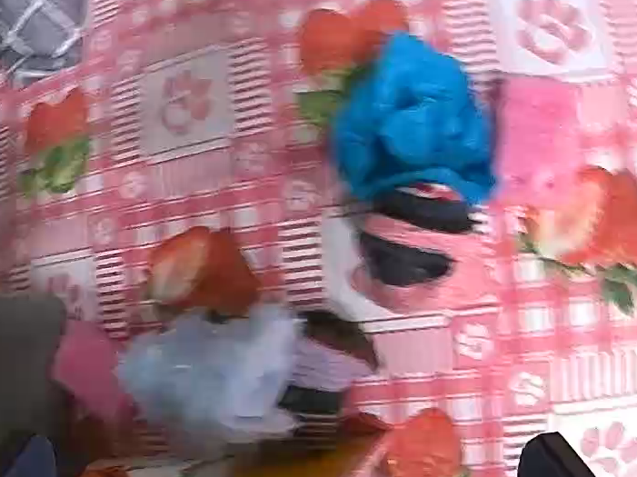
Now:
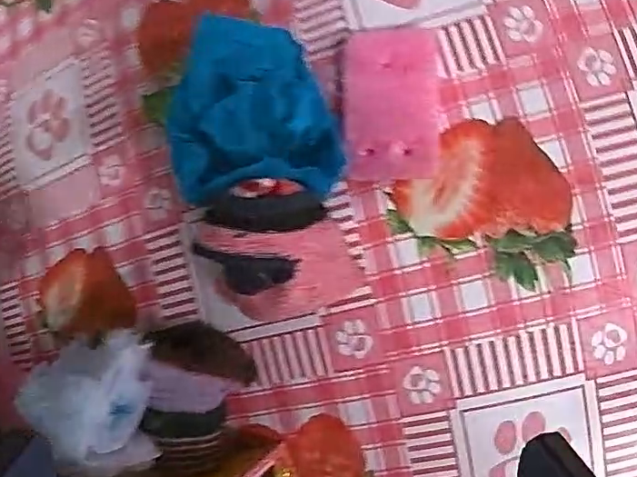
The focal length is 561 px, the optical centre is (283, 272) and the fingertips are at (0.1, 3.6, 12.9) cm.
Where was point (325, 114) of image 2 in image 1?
[486, 140]
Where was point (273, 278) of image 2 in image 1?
[430, 273]
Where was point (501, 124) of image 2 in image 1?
[619, 174]
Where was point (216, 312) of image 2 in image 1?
[346, 303]
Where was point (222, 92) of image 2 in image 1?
[404, 102]
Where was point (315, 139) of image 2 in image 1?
[481, 159]
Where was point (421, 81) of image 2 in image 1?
[563, 126]
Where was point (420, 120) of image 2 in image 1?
[560, 159]
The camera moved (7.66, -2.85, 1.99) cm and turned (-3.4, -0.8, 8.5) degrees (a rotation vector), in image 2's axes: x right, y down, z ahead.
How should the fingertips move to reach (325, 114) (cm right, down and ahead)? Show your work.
Match in image 1: (486, 140)
Lens distortion: too large to triangulate
Depth by eye: about 24.5 cm
Right of the camera: about 1.9 cm
Down from the camera: about -7.1 cm
Offset = (right, down, depth) - fingertips = (1.9, -7.1, 24.5) - (0.1, 3.6, 12.9) = (1.8, -10.7, 11.6) cm
Between the fingers? no
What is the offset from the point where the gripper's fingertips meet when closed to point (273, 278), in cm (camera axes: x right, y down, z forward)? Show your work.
Match in image 1: (430, 273)
Lens distortion: small
Without the rotation = (430, 273) rotated by (3.4, 0.8, -8.5) degrees = (435, 217)
Parallax in x = 435 - 273 = 162 px
Pixels from centre = 435 - 283 = 152 px
Depth = (focal length * move right - pixels from centre * move ahead) / parallax = (561 * 7.66 - 152 * 1.99) / 162 = (4297.26 - 302.48) / 162 = 3994.78 / 162 = 24.7 cm
Right of the camera = (x - centre x) * depth / focal length = (273 - 283) * 24.7 / 561 = -0.4 cm
Down from the camera = (y - centre y) * depth / focal length = (278 - 272) * 24.7 / 561 = 0.3 cm
Offset = (right, down, depth) - fingertips = (-0.4, 0.3, 24.7) - (0.1, 3.6, 12.9) = (-0.5, -3.3, 11.8) cm
Between the fingers? no
